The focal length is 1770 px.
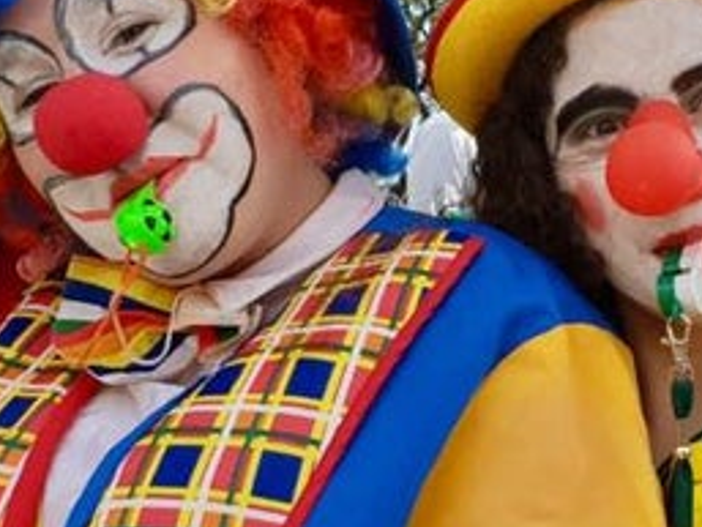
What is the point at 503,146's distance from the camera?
1.56 m

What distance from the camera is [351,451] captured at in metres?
1.32

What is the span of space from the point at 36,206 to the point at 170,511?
0.40m

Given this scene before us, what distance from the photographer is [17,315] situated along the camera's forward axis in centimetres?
162

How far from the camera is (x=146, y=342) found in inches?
57.8

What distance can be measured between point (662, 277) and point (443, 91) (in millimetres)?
312

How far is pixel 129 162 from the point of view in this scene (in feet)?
4.71

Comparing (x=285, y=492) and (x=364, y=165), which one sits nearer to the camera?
(x=285, y=492)

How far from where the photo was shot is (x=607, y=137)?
4.81 ft

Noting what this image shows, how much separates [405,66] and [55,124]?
1.15ft

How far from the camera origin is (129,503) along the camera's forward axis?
4.44 feet

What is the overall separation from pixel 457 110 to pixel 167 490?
0.49 m

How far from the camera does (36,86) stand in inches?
58.7

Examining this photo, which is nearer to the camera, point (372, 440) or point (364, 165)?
point (372, 440)

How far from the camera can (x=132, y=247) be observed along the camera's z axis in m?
1.43

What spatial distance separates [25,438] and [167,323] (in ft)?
0.49

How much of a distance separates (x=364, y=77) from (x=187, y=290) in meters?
0.25

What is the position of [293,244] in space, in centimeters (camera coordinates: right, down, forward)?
(-5, -2, 149)

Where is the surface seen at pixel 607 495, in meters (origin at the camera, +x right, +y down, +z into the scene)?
(0.19, 0.17, 1.29)

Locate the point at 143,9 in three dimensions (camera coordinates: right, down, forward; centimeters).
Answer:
(-17, -20, 146)
